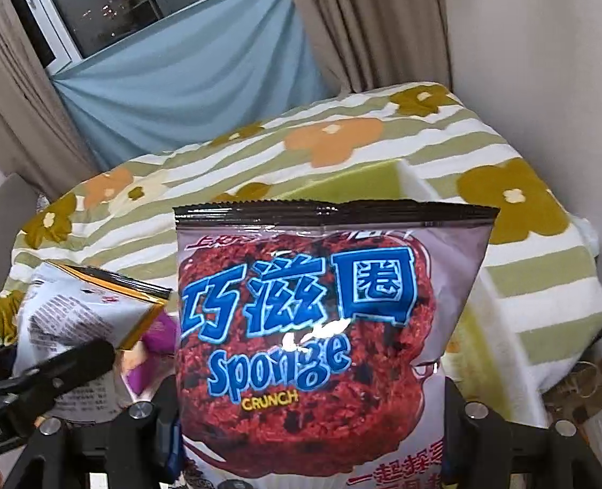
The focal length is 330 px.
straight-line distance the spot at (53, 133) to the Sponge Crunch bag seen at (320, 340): 1683 millimetres
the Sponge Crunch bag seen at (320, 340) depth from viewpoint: 75 millimetres
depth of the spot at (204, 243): 93 millimetres
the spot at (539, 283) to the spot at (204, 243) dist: 619 millimetres
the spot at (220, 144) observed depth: 1199 millimetres
